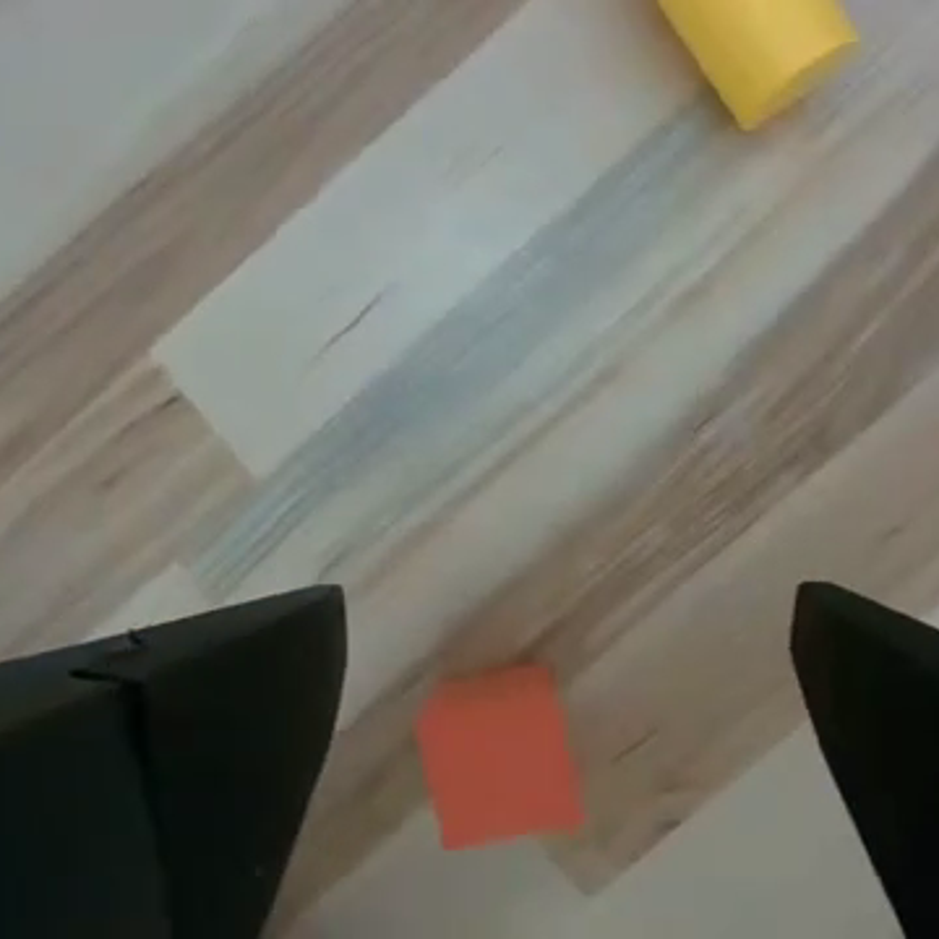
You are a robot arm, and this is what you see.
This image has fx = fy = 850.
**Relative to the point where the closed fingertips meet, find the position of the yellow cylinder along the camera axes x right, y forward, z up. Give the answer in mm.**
[46, 67, 109]

